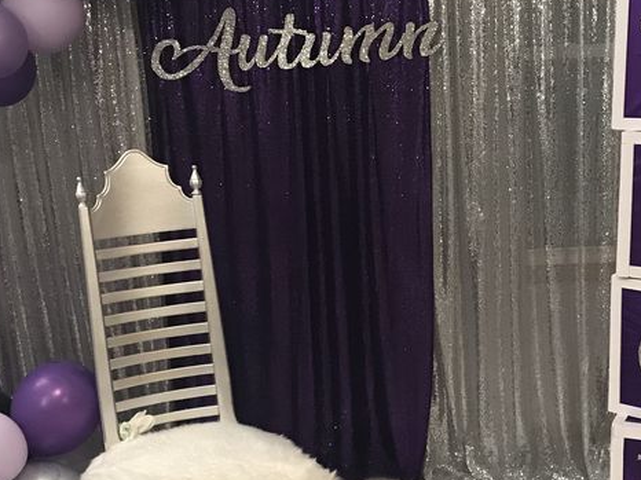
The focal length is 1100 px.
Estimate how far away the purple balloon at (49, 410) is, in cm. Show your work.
Edges: (54, 362), (54, 457)
Actual size ≈ 23.3 cm
Size in pixels = 457 − 362 = 95 px
Distance from the camera = focal length × actual size ÷ size in pixels = 1100 × 23.3 ÷ 95 = 269.8 cm
